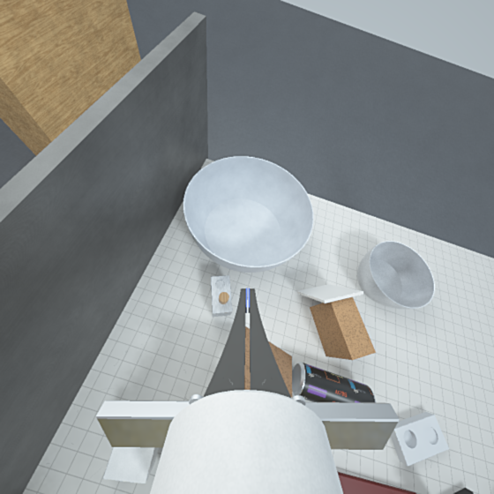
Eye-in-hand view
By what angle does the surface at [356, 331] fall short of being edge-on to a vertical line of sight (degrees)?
90 degrees
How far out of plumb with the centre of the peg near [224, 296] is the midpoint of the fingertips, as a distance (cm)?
3 centimetres
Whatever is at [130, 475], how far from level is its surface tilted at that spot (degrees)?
0 degrees
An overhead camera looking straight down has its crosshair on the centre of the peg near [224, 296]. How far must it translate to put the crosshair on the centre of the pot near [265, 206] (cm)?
18 centimetres
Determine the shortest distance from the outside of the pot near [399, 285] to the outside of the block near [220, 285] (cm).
29 centimetres
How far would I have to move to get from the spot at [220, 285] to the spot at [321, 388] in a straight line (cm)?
24 centimetres
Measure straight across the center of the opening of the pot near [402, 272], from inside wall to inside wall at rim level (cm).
14 centimetres
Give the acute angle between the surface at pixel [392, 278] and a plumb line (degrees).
90 degrees
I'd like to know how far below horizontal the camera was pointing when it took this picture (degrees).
64 degrees
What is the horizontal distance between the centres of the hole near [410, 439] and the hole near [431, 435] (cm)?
4 centimetres
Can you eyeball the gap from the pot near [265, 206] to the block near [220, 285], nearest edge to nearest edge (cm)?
1 centimetre
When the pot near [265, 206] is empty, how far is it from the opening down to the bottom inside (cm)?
10 centimetres
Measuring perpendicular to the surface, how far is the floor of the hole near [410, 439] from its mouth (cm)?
1 centimetre
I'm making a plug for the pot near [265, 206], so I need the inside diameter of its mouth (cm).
25 centimetres
